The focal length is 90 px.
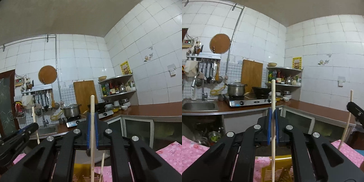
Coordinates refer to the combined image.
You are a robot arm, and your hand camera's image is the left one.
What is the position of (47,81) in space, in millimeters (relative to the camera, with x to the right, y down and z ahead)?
(-785, -177, 1409)

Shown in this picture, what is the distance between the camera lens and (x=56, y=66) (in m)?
1.527

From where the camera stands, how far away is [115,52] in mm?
1907

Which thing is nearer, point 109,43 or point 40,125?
point 40,125

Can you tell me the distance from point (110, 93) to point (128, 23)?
160.8 cm

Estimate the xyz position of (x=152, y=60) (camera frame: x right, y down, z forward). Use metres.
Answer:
(1.034, -0.516, 1.108)

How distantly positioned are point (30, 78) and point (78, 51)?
1.160m

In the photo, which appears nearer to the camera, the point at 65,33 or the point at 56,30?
the point at 56,30

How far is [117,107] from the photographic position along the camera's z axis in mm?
1472

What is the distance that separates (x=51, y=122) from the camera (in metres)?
1.305

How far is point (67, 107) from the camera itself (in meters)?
1.165

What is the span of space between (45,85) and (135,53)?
177.9cm

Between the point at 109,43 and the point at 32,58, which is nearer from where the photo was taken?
the point at 32,58

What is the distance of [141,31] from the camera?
111.3 centimetres

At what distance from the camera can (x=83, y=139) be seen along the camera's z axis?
0.227 ft

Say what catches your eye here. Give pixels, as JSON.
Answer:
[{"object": "chopstick", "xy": [93, 133]}, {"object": "yellow holder", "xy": [82, 170]}]

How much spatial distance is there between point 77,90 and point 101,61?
933mm

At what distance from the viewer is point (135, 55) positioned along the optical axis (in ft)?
4.666
